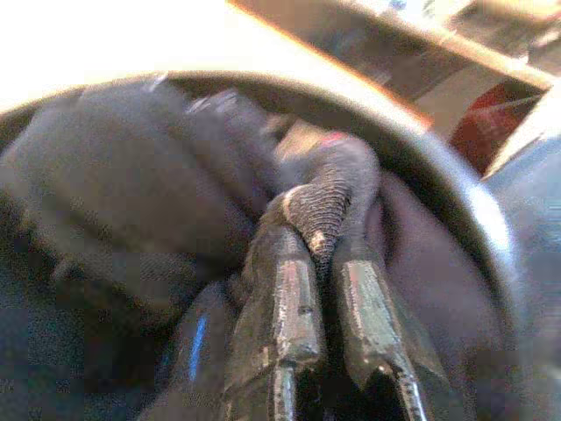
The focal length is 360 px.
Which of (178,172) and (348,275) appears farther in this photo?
(178,172)

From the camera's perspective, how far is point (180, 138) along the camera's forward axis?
0.324 ft

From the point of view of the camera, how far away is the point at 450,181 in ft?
0.43

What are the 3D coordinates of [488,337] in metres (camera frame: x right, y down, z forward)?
(0.053, 0.033, 0.092)

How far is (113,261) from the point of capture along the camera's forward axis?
0.310 ft

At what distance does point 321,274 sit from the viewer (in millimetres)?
74

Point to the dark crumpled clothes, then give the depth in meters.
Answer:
(132,194), 0.093 meters

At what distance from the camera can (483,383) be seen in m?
0.09

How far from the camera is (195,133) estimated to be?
10.1 cm

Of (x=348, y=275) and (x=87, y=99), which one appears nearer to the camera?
(x=348, y=275)

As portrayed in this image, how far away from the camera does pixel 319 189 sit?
87 mm

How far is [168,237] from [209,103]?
4.6cm

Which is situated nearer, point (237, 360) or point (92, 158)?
point (237, 360)

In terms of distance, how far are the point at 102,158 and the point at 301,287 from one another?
6.4cm

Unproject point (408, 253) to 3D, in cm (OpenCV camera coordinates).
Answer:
(3.6, 1.3, 10.3)

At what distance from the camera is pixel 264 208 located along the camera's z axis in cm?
10.4

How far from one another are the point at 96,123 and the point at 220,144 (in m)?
0.03
